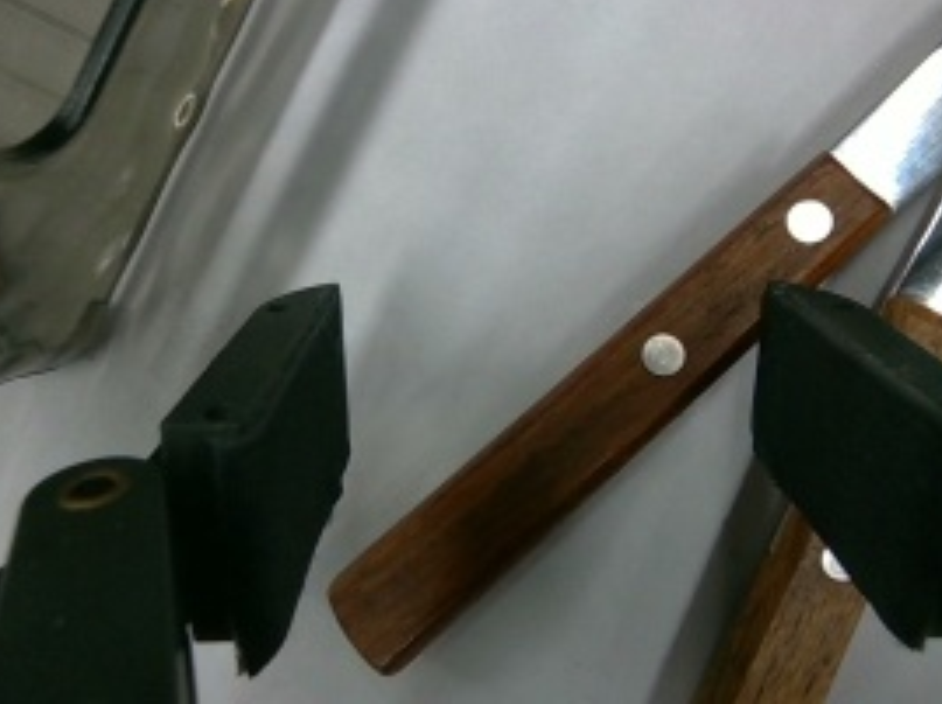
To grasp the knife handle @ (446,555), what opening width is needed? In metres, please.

Looks like 0.015 metres.

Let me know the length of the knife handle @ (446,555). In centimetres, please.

My estimate is 9.9 centimetres.

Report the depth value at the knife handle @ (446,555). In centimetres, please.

About 11.2 centimetres from the camera.

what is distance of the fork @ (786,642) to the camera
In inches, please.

It's about 4.2 inches away.

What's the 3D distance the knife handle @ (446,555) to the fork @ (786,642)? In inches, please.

It's about 2.0 inches.

